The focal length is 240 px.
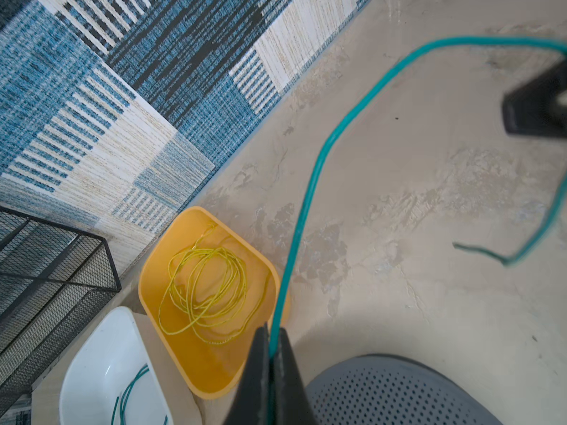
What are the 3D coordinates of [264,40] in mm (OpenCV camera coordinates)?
(-39, -315, 459)

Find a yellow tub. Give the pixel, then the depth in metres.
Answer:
[211,368], 0.322 metres

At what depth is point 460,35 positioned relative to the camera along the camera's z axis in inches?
15.41

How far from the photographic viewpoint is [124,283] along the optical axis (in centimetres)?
50.9

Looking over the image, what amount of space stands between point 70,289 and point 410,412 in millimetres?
570

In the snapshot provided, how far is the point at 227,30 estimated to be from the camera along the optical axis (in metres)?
0.411

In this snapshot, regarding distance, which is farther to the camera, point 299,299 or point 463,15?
point 463,15

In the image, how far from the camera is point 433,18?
1.401 ft

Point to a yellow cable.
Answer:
[239,276]

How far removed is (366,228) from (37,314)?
61.3cm

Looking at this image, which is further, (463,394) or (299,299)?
(299,299)

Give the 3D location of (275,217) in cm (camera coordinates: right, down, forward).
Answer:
(-1.5, 0.8, 40.2)

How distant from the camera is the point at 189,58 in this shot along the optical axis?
0.398 metres

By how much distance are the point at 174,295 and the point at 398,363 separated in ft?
1.122

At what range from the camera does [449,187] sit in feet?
1.021

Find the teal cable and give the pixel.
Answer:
(309, 191)

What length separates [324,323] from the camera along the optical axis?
309 millimetres

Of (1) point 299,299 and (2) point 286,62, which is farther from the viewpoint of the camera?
(2) point 286,62

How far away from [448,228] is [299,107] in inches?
13.03

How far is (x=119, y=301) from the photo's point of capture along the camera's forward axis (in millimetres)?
478
